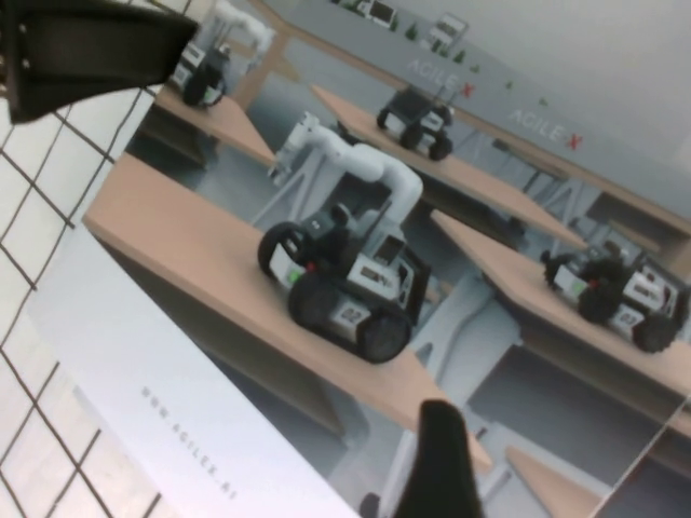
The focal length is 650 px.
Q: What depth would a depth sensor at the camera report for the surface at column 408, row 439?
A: 181 mm.
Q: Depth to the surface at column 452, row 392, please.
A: 184 mm.
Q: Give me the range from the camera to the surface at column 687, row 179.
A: 163 mm.
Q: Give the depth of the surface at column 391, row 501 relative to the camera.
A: 182 mm.
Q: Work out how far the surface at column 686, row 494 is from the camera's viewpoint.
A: 156 mm.
